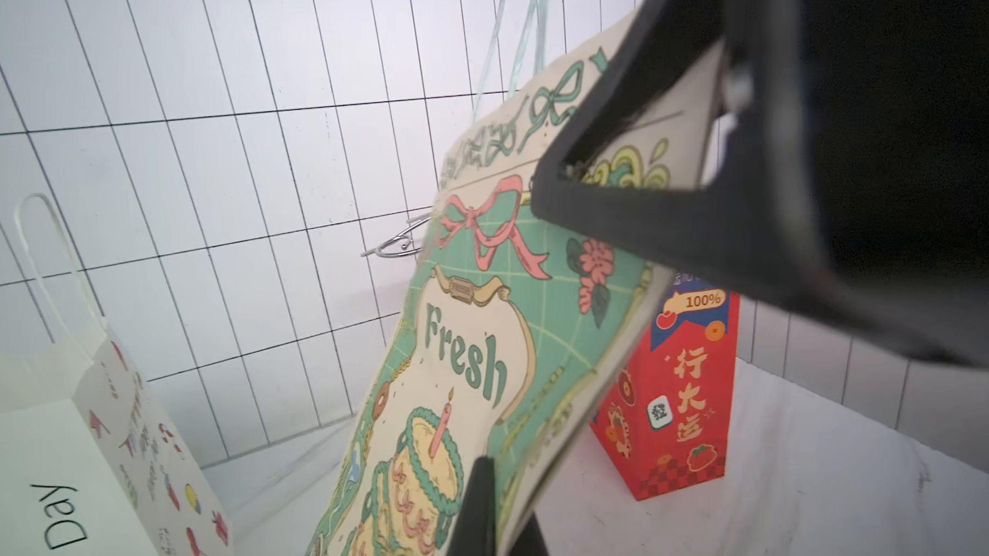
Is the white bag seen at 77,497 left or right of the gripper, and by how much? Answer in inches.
9.4 in left.
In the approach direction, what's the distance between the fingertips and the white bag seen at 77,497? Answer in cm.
About 7.3 cm.
